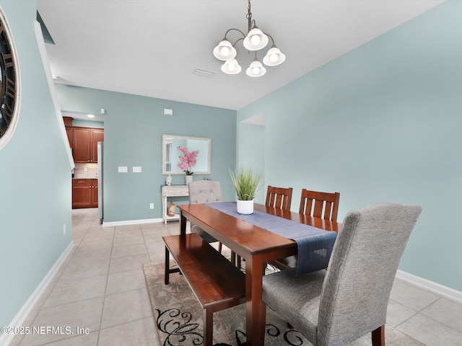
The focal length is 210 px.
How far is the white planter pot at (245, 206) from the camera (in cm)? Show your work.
Edge pixels: (236, 207), (253, 207)
Actual size ≈ 15.3 cm
Size in pixels = 253 − 236 = 17 px
Distance from the camera = focal length × actual size ÷ size in pixels = 210 × 15.3 ÷ 17 = 189.0 cm
